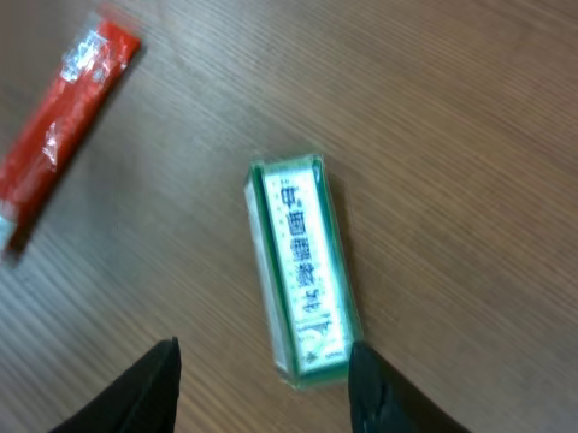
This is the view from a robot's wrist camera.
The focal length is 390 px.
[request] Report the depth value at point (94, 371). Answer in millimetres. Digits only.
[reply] 201
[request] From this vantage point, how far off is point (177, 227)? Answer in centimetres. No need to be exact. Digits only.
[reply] 20
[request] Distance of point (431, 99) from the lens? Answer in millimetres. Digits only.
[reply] 190
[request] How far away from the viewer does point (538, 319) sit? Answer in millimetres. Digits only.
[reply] 177
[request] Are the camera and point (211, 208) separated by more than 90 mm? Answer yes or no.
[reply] yes
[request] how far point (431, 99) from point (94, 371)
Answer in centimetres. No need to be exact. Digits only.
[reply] 22
